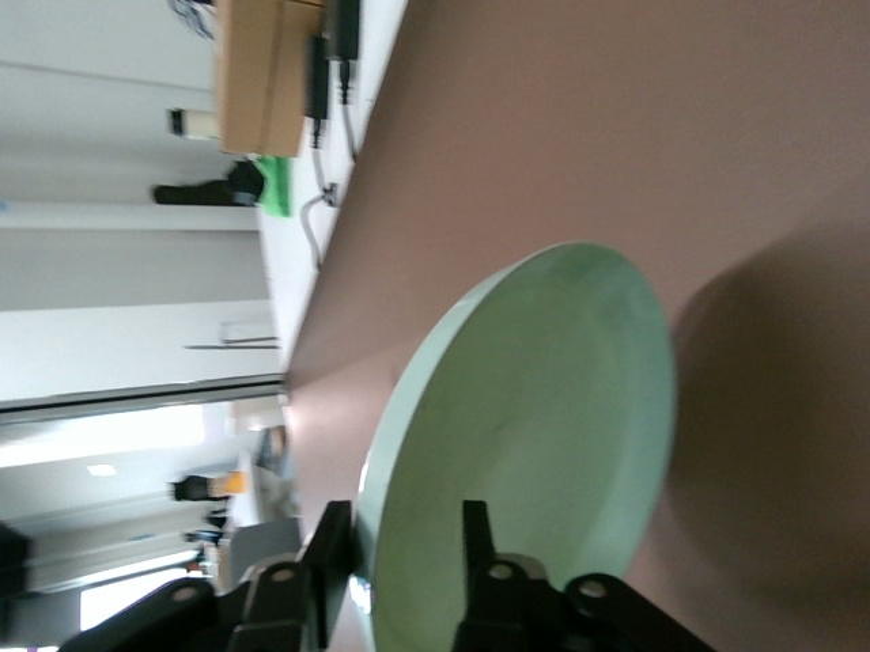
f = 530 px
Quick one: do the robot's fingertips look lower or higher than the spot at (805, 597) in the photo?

The robot's fingertips are higher in the photo.

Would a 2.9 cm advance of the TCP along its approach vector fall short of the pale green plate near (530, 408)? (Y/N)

Y.

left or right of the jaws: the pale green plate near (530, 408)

My answer: right.

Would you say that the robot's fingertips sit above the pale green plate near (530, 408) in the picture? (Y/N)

N.

